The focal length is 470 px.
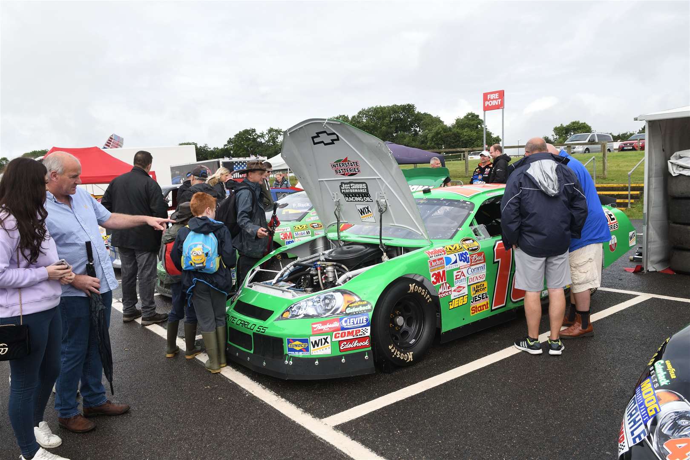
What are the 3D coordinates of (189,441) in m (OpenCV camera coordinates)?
(-0.99, 1.35, 3.02)

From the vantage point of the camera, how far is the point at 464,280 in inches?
164

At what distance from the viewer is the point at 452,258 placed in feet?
13.6

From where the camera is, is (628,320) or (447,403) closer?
(447,403)

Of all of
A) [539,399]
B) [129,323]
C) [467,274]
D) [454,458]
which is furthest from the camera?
[129,323]

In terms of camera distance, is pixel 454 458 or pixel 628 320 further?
pixel 628 320

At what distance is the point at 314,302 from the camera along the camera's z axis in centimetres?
363

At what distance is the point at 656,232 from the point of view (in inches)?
263

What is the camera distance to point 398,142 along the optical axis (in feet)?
242

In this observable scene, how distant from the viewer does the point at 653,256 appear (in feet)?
21.8

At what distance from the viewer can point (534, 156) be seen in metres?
4.04

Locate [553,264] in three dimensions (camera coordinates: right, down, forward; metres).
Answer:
(1.78, 0.30, 4.03)

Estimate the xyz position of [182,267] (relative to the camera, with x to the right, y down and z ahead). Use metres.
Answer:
(-1.37, 0.31, 3.98)

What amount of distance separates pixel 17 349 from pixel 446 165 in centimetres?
2637

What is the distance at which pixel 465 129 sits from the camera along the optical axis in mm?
61938

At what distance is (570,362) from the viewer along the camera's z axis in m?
3.87

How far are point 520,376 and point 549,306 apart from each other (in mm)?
778

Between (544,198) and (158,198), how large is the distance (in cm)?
412

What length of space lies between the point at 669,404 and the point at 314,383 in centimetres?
248

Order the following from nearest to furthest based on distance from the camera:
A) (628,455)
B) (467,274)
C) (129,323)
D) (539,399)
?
(628,455), (539,399), (467,274), (129,323)

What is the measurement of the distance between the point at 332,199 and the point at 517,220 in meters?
1.89

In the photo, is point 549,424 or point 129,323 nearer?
point 549,424

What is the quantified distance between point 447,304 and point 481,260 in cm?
58
